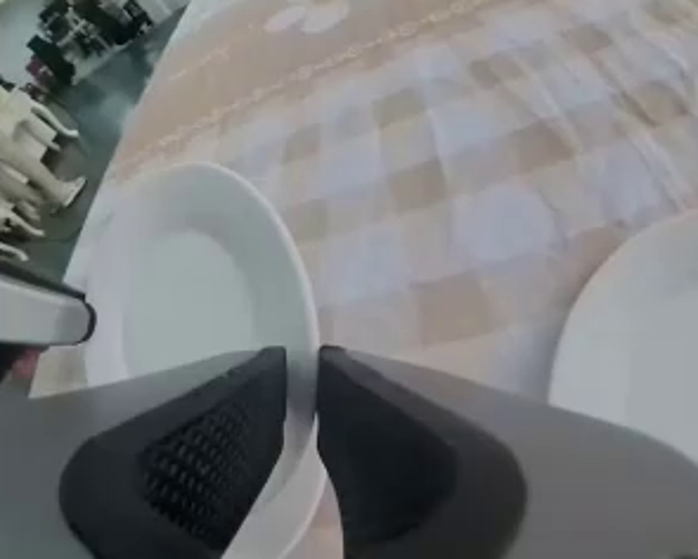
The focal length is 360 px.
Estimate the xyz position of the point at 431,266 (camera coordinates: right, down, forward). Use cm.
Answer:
(4.0, -0.6, 17.6)

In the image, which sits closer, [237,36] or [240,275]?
[240,275]

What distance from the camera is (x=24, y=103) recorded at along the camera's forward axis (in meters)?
1.97

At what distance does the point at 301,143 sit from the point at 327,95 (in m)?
0.05

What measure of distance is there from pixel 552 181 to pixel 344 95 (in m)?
0.16

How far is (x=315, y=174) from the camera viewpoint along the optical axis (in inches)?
8.93

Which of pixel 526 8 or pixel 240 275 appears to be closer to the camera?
pixel 240 275

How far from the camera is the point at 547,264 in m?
0.15

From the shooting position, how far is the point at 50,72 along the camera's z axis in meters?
3.23

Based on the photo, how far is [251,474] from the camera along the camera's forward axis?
0.347ft

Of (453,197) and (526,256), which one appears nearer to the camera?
(526,256)

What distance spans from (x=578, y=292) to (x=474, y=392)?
0.293 feet

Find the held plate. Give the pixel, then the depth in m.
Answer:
[190,278], 0.145 m

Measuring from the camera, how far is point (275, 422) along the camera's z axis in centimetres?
11.7

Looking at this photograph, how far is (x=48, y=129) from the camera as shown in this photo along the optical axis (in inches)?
87.60

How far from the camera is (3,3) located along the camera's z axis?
7.679ft

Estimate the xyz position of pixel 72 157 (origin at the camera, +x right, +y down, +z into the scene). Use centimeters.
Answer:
(-234.8, -89.7, 234.4)

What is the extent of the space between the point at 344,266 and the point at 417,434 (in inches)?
4.73
